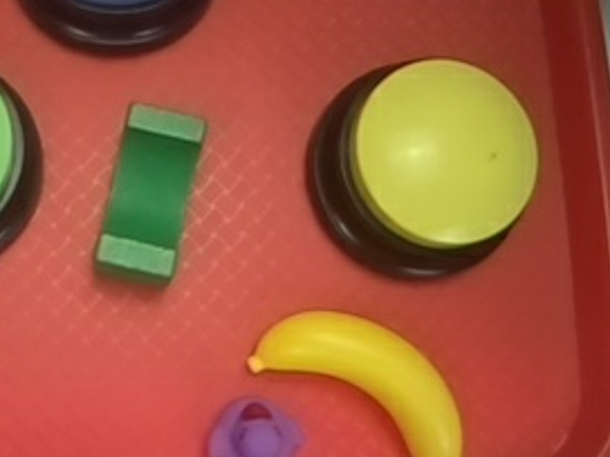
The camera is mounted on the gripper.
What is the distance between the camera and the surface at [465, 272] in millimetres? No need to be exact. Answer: 328 millimetres
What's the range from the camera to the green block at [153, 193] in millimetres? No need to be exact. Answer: 286 millimetres
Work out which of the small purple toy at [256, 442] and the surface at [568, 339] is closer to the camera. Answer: the small purple toy at [256, 442]
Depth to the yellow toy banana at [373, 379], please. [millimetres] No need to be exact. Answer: 283 millimetres
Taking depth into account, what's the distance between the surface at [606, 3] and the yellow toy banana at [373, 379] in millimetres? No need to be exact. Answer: 217 millimetres
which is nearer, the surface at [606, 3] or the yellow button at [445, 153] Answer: the yellow button at [445, 153]
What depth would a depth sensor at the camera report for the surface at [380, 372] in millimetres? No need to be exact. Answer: 283 millimetres
